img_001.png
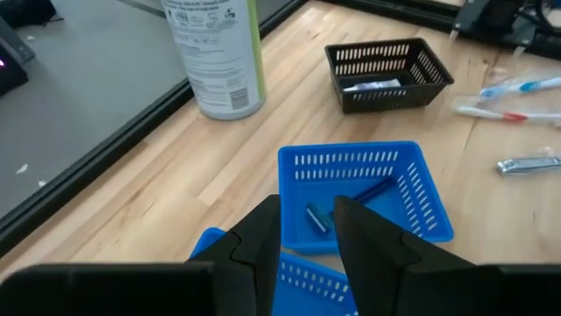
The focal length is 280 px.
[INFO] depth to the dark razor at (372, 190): 0.334 metres.
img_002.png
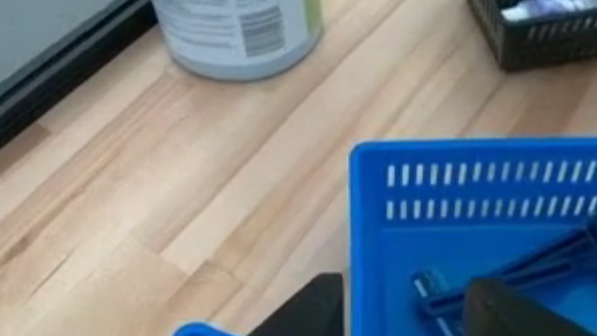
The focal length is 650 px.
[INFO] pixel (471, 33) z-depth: 0.436 metres.
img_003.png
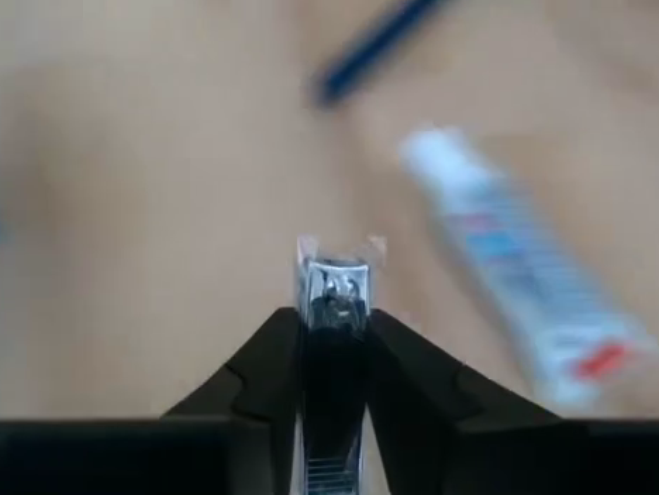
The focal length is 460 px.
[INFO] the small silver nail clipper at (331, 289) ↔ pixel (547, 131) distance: 0.133 metres.
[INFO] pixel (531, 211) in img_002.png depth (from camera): 0.331 metres.
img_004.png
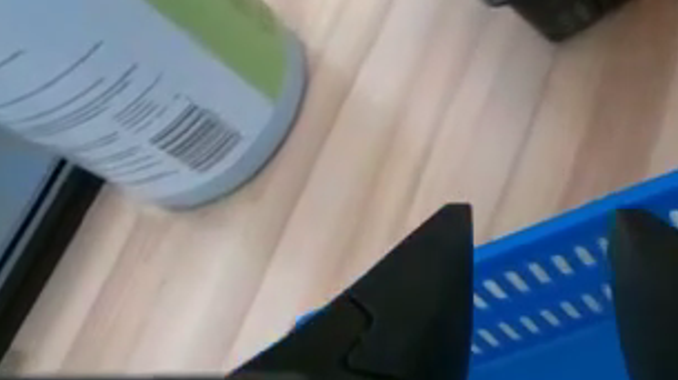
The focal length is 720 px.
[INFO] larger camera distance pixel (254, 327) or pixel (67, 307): Pixel (67, 307).
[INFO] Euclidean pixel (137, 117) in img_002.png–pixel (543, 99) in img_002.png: 0.253 metres.
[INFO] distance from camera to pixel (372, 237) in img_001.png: 0.071 metres.
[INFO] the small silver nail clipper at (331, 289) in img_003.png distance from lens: 0.102 metres.
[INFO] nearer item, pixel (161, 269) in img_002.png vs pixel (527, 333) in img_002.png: Pixel (527, 333) in img_002.png.
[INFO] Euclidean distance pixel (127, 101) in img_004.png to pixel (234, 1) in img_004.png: 0.063 metres.
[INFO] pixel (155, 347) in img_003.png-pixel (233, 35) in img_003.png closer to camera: Pixel (155, 347) in img_003.png.
